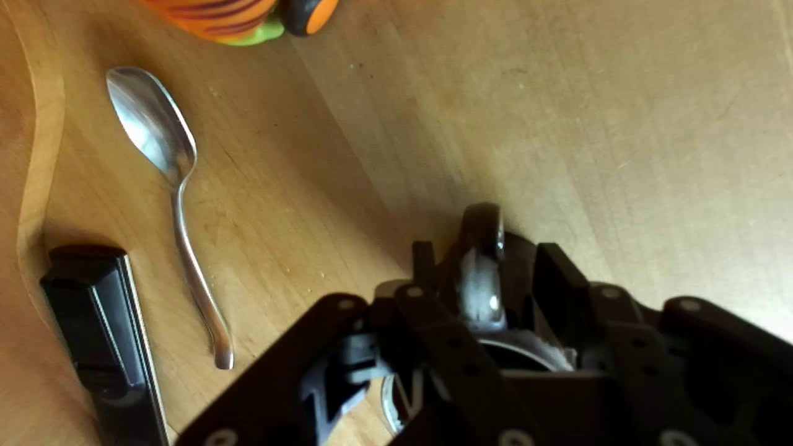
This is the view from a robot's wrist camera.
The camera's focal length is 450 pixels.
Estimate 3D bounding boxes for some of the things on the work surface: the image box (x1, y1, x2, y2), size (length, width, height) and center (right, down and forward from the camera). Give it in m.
1. silver metal spoon: [106, 67, 234, 369], [0.199, 0.034, 0.019], [-0.126, 0.012, 0.271] m

